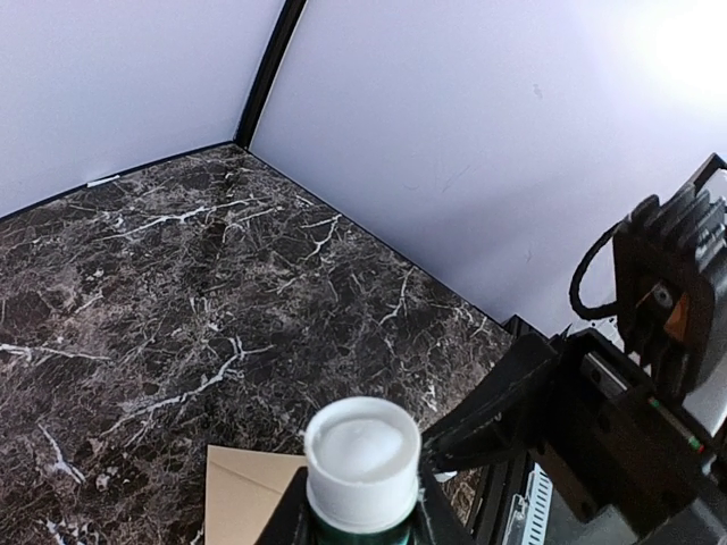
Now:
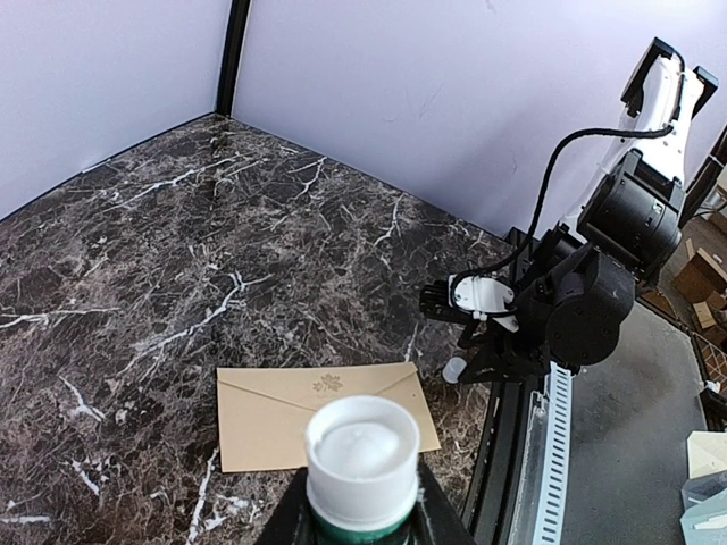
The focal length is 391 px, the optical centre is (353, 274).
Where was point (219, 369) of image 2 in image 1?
[210, 446]
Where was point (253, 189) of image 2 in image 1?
[264, 241]
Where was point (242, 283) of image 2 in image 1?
[242, 351]
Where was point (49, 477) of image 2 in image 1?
[21, 533]
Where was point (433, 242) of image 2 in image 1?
[437, 326]
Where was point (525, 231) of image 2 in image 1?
[527, 320]
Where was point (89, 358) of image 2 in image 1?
[72, 410]
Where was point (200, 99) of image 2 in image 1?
[221, 124]
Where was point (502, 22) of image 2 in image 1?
[546, 109]
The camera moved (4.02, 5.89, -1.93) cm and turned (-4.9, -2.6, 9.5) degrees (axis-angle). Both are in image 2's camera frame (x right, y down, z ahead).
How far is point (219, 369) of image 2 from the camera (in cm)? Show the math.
Same point in image 1: (210, 446)
Lens distortion: too large to triangulate
Estimated depth ~ 36.9 cm
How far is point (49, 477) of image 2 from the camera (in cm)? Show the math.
Same point in image 1: (21, 533)
Lens distortion: too large to triangulate
Estimated depth ~ 23.5 cm
